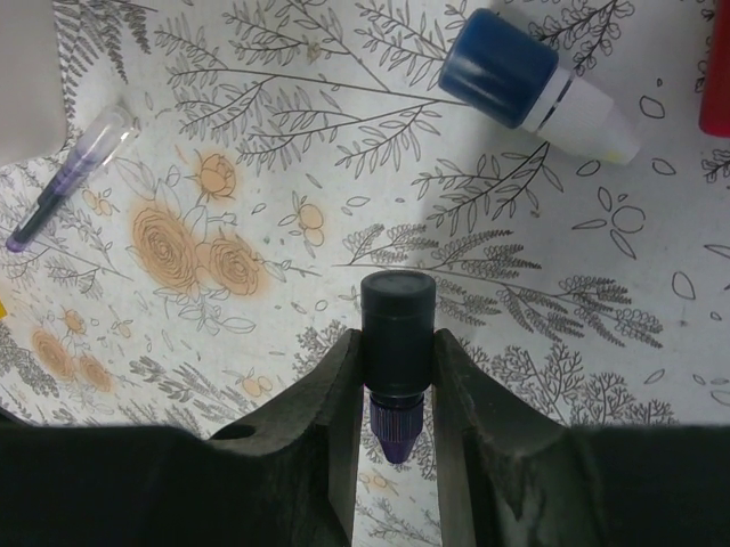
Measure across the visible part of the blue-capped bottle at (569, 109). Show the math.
True size ≈ 5.1 cm
Edges: (455, 43), (638, 149)
Size in pixels = √((638 - 455)² + (149 - 43)²) = 211 px
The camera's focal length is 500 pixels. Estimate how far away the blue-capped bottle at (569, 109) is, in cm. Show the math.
Distance from the camera = focal length · true size / size in pixels = 500 · 5.1 / 211 = 12.1 cm
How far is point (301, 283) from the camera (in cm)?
19.8
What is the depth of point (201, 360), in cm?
25.3
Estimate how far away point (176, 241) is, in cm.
22.0
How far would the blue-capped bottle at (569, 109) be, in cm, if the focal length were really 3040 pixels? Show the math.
Distance from the camera = focal length · true size / size in pixels = 3040 · 5.1 / 211 = 73.5 cm
